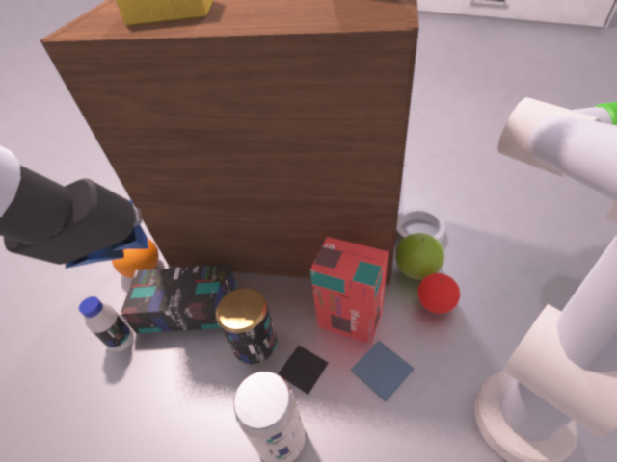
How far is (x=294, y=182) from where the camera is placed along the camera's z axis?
1.784 feet

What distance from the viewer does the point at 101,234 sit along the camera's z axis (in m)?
0.322

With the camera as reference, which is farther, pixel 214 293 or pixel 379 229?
pixel 214 293

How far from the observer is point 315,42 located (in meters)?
0.399

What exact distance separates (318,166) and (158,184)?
260 mm

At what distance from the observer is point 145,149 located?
547mm

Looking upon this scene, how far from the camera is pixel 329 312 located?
58.8 cm

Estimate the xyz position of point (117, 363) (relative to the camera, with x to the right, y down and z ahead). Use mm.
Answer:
(-314, 217, 626)

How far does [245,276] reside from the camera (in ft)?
2.382

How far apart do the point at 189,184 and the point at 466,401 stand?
20.17 inches

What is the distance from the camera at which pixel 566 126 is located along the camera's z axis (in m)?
0.460

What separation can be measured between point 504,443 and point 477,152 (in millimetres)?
665

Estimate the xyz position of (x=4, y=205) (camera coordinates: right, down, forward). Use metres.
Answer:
(-0.202, -0.017, 0.254)

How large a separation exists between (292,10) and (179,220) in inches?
14.73

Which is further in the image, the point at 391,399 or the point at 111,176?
the point at 111,176

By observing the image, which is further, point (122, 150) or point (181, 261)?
point (181, 261)

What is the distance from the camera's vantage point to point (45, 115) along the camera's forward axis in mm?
1270
